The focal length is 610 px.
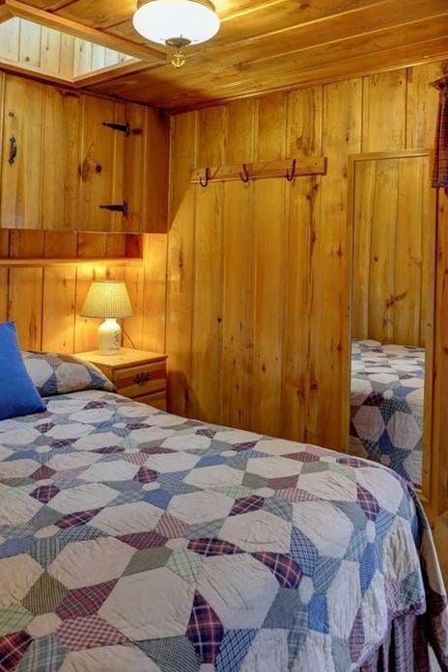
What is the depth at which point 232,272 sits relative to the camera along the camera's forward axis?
3.26 m

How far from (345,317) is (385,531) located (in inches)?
48.3

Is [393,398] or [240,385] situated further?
[240,385]

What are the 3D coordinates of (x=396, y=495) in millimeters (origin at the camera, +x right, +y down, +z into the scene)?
(533, 493, 1872)

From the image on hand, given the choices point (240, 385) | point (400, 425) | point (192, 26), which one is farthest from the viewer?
point (240, 385)

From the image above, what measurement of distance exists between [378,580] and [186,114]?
269 centimetres

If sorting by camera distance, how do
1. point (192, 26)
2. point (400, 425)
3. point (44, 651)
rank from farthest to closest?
1. point (400, 425)
2. point (192, 26)
3. point (44, 651)

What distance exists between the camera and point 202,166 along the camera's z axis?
335 cm

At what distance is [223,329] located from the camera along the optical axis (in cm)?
332

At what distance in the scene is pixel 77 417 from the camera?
98.5 inches

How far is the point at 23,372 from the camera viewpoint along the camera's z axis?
2592 millimetres

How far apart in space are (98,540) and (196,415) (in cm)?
202

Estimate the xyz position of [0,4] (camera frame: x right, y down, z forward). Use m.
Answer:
(-0.73, -1.09, 2.00)

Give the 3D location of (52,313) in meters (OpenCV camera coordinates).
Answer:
(-0.94, -0.12, 3.36)

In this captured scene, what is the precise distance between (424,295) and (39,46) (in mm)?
2139

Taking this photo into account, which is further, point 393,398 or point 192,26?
point 393,398

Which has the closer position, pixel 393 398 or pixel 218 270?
pixel 393 398

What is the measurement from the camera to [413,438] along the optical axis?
2.57 metres

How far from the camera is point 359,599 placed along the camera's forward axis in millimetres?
1540

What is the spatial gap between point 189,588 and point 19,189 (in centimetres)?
228

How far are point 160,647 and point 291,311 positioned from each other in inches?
80.7

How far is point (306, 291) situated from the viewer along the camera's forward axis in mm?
2932

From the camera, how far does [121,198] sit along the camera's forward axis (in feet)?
11.1
